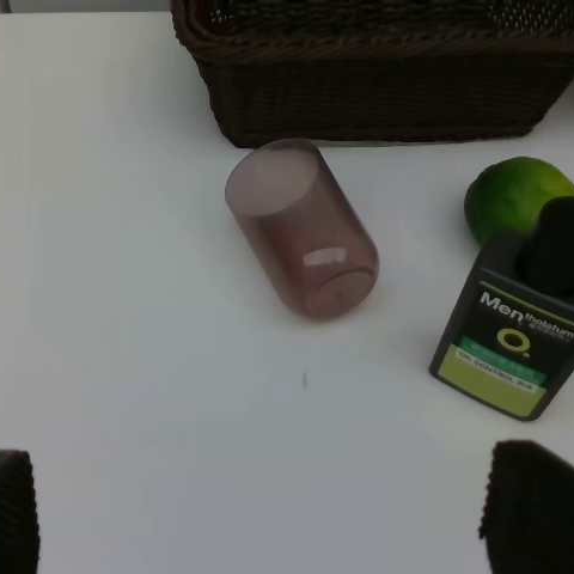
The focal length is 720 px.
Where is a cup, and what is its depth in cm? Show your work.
Location: (303, 229)
Edge pixels: (257, 151), (351, 310)
Span in pixels = sqrt((351 - 257)^2 + (310 - 151)^2) = 185 px
Physical span: about 11.2 cm
Depth = focal length * physical span / span in pixels = 720 * 11.2 / 185 = 43.6 cm
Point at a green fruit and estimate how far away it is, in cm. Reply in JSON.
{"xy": [518, 195], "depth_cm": 44.0}
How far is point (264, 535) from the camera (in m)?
0.368
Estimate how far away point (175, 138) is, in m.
0.538
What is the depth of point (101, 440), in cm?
39.7
